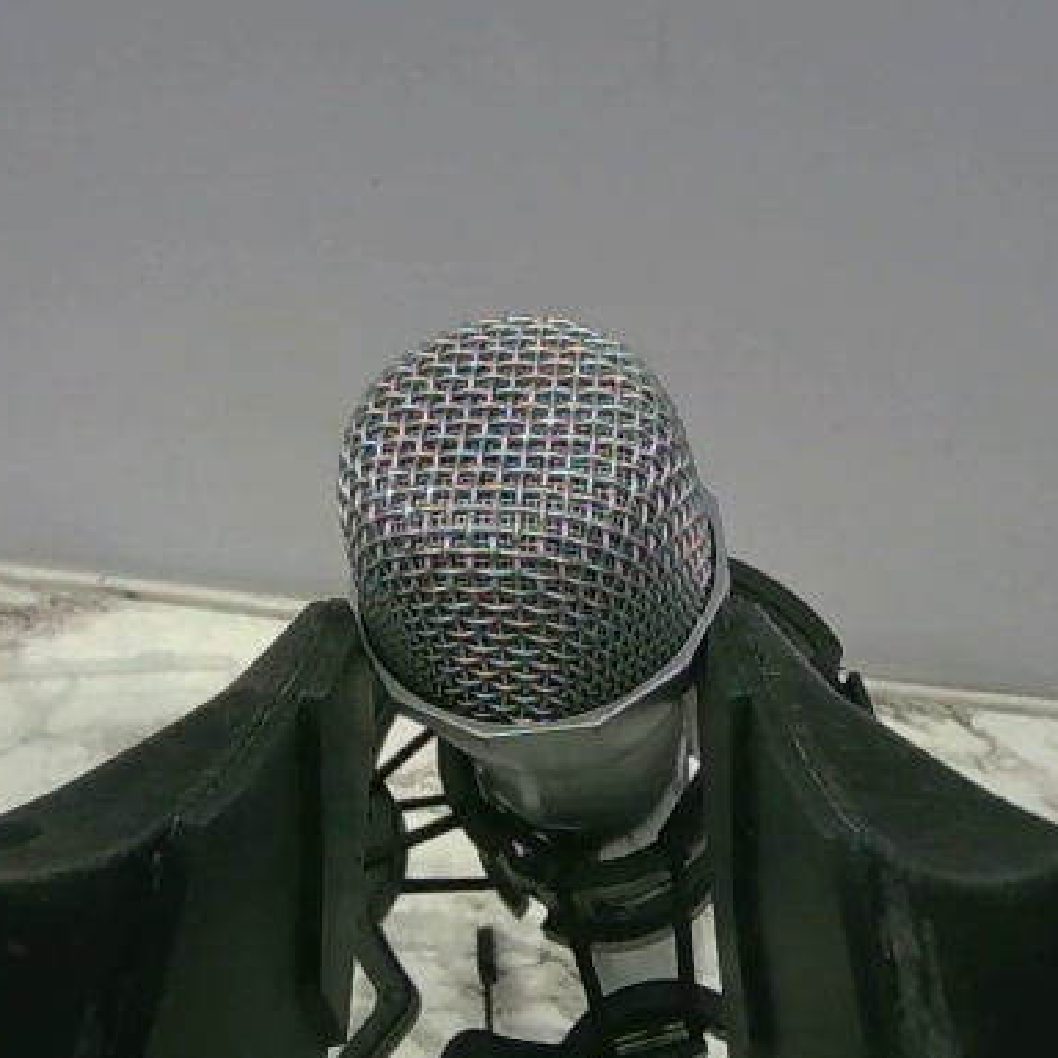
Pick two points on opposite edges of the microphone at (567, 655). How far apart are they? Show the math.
Real size ≈ 4.1 cm
Edge pixels: (390, 696), (712, 622)
Size in the image = sqrt((712 - 390)^2 + (696 - 622)^2) = 330 px
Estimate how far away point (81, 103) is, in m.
0.329
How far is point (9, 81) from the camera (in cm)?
32.6
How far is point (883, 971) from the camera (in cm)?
6.0
